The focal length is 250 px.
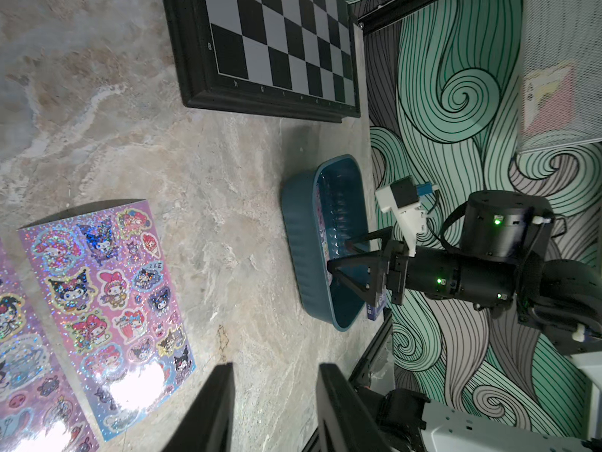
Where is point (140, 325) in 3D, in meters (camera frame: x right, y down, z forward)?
(-0.142, 0.082, 0.208)

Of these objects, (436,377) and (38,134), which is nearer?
(38,134)

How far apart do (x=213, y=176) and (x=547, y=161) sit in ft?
2.164

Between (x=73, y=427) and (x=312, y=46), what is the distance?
467 millimetres

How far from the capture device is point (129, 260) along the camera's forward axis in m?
0.202

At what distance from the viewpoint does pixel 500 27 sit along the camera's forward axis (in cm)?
55.5

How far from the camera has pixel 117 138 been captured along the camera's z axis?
0.199 meters

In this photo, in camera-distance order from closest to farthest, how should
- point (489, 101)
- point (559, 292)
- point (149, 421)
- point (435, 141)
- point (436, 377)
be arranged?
point (149, 421)
point (559, 292)
point (489, 101)
point (435, 141)
point (436, 377)

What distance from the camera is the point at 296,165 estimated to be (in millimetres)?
405

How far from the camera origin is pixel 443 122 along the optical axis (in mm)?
638

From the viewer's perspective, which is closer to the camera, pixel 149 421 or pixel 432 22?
pixel 149 421

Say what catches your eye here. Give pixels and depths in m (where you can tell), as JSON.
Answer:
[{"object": "storage box", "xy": [304, 251], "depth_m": 0.362}, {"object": "small dark blue pack", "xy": [376, 309]}]

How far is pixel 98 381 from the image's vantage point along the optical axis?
185mm

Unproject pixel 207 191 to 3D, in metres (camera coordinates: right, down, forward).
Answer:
(-0.104, -0.035, 0.270)

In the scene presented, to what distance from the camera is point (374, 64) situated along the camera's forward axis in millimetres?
685

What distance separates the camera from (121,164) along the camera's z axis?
0.201 metres

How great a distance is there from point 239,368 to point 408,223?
280mm

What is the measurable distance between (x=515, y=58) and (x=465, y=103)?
0.322ft
